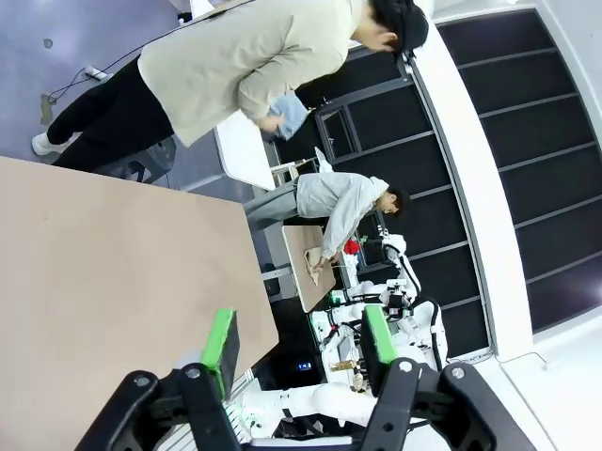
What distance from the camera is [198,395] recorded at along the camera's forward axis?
0.307 ft

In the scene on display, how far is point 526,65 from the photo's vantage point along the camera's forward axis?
412.7 centimetres

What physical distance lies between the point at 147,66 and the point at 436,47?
5022 millimetres

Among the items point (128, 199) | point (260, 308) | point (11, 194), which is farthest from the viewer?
point (260, 308)

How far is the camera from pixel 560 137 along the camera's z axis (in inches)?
158.59

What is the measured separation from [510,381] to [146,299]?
4.485 metres

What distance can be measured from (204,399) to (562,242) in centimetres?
564.2

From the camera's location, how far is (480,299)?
449.0 cm

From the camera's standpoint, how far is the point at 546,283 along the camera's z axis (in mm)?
4146

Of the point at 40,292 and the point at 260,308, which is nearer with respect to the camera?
the point at 40,292

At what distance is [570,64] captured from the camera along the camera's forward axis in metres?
3.755

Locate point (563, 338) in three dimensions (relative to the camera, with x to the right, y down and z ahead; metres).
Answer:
(3.925, 1.567, 3.799)

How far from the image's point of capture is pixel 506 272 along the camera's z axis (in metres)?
4.179

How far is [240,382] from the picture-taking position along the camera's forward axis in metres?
1.219

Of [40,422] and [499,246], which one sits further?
[499,246]

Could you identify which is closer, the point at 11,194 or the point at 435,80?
the point at 11,194

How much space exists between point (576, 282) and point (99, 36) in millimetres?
6472

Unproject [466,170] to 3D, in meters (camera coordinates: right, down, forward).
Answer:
(2.356, -0.886, 4.380)

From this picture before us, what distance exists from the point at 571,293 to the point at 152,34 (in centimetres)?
635.8

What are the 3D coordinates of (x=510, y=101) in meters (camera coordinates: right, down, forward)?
(3.224, -2.023, 4.244)

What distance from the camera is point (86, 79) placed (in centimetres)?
171.4

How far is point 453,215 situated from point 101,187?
4.796 meters

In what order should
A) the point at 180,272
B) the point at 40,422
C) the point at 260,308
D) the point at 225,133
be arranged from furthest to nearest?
1. the point at 225,133
2. the point at 260,308
3. the point at 180,272
4. the point at 40,422
